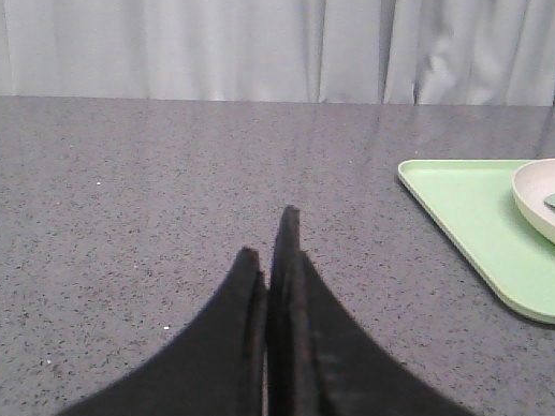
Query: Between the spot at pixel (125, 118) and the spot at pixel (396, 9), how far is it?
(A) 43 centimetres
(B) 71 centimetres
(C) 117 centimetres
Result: A
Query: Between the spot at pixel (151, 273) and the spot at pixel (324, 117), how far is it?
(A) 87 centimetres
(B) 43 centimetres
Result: B
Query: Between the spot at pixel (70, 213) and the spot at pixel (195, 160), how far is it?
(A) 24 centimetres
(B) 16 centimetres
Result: B
